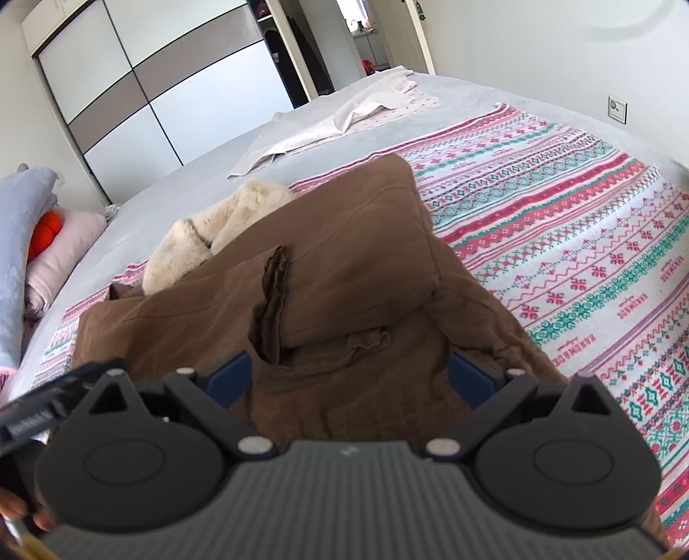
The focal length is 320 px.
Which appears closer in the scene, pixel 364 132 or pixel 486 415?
pixel 486 415

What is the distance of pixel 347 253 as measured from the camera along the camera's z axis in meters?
0.28

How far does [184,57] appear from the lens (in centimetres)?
141.5

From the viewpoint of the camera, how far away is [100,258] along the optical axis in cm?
76.9

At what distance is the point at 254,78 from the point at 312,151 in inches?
56.64

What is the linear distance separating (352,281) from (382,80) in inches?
34.66

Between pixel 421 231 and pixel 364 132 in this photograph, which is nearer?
pixel 421 231

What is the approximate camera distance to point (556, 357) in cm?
17.6

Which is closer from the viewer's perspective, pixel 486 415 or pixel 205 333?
pixel 486 415

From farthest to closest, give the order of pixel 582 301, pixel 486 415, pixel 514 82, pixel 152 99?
1. pixel 152 99
2. pixel 514 82
3. pixel 582 301
4. pixel 486 415

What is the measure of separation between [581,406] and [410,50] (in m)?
2.26

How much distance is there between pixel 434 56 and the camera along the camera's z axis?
1.57 m

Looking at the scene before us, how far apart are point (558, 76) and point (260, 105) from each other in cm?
164.7

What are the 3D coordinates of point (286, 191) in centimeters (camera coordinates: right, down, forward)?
(-8.4, -12.1, 41.7)

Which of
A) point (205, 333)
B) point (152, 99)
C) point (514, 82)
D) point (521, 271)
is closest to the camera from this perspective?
point (521, 271)

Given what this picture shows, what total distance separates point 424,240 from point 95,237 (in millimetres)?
1313

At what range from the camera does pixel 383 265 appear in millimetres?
250

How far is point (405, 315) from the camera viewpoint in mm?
230

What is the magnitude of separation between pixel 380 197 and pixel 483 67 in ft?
5.12

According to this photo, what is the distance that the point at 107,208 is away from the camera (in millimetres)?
1221

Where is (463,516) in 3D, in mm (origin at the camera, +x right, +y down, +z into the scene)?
(18, 37, 38)

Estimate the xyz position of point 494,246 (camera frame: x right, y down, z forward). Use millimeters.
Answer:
(134, -32, 273)

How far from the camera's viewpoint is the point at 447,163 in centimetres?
41.6
